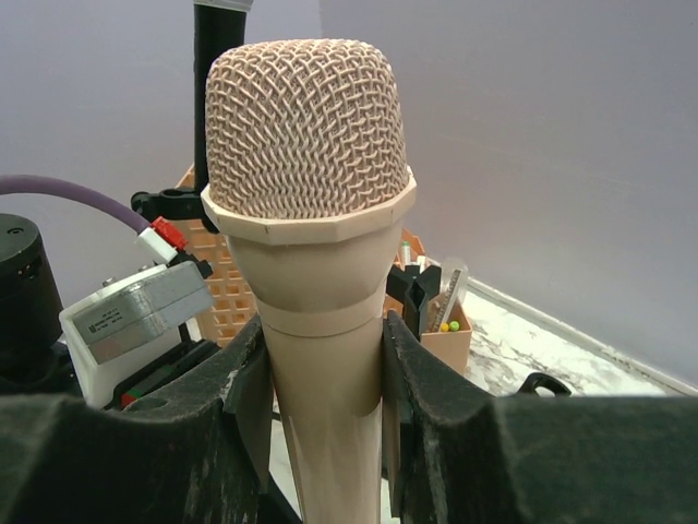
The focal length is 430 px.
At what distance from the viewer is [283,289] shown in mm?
94

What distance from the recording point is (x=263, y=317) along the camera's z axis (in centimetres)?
10.6

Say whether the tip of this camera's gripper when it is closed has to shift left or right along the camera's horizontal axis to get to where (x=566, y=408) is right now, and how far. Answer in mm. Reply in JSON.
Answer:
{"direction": "right", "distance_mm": 22}

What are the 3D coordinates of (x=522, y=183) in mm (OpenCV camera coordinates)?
(251, -120, 627)

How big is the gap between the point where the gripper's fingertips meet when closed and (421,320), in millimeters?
208

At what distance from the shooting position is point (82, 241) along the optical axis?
26.31 inches

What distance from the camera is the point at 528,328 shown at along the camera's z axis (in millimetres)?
650

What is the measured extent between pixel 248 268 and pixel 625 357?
656 mm

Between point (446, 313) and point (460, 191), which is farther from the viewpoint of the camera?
point (460, 191)

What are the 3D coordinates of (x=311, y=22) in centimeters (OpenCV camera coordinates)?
(-7.7, -45.2, 79.1)

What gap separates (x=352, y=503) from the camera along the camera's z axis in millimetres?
136

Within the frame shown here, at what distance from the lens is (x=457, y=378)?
8.6 centimetres

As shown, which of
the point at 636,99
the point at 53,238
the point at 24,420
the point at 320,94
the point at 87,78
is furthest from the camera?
the point at 53,238

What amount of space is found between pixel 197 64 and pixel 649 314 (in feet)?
1.984

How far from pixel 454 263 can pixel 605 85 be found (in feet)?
0.901

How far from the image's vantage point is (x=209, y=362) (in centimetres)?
9.7

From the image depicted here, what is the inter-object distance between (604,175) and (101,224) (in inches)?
28.97

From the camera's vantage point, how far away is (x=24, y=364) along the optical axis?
0.708 feet

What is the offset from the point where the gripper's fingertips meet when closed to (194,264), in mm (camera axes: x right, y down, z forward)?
(-66, -20, 45)

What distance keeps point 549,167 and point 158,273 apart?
21.99 inches

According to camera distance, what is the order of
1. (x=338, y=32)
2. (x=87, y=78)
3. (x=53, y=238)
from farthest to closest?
(x=338, y=32) → (x=53, y=238) → (x=87, y=78)

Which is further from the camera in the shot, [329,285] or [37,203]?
[37,203]

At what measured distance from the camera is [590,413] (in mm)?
33

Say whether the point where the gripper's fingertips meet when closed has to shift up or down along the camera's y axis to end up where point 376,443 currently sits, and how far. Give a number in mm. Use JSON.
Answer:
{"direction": "down", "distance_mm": 37}

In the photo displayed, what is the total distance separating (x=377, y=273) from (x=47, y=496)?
72 millimetres

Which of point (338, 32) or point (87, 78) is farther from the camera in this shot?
point (338, 32)

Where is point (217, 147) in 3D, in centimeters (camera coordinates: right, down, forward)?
(-2.7, -2.4, 8.7)
